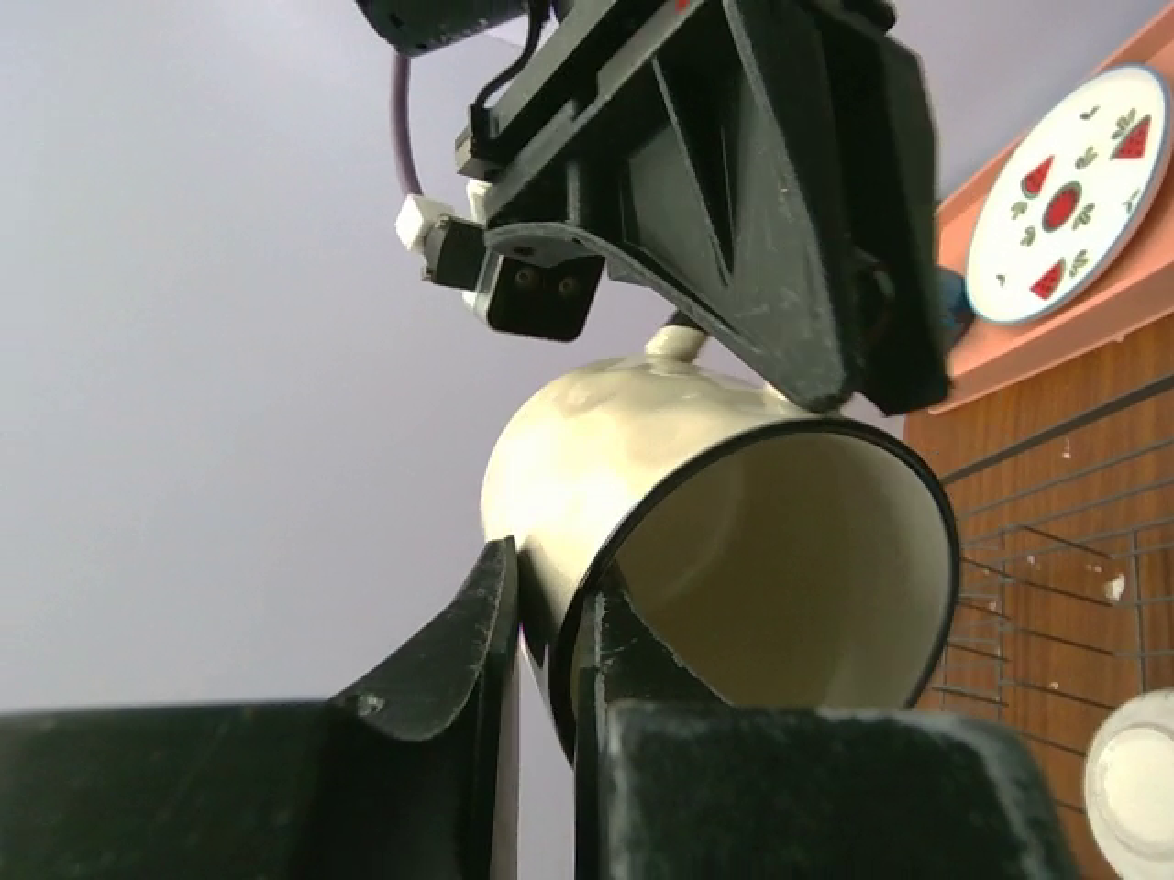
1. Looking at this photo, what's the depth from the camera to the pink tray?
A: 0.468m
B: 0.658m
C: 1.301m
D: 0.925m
A
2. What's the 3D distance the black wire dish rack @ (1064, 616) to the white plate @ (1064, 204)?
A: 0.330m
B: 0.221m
A
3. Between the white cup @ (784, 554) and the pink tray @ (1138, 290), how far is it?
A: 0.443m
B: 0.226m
A
